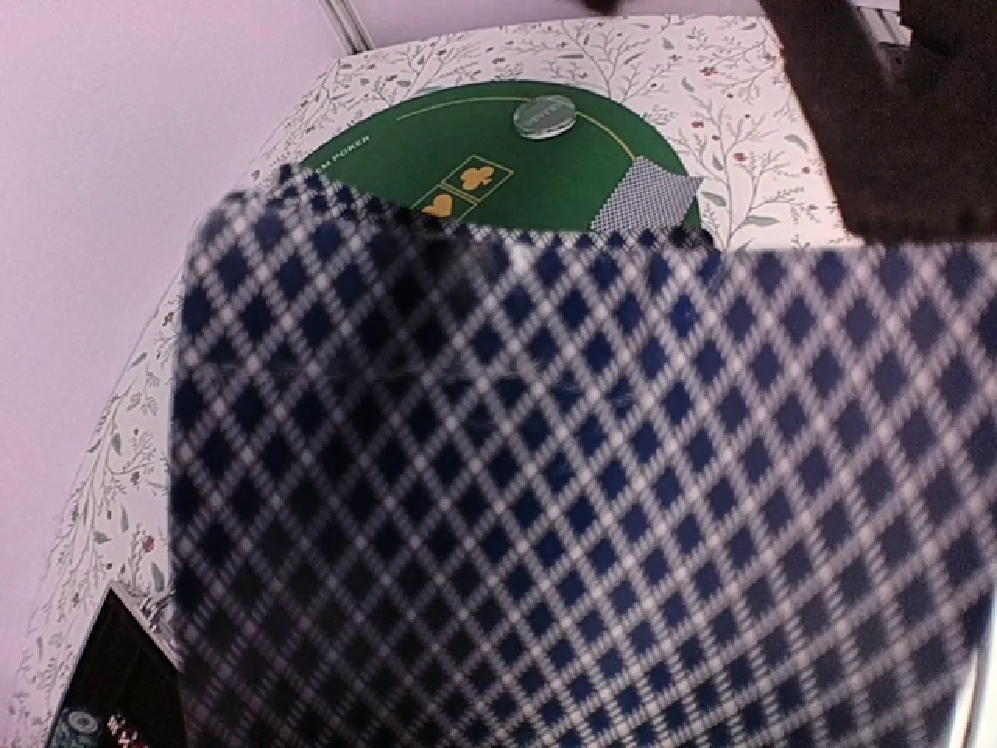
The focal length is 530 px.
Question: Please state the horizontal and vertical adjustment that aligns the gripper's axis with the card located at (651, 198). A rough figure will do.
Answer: Move the gripper 12 cm right and 4 cm up.

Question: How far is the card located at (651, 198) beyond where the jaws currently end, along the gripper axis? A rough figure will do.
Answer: Approximately 34 cm.

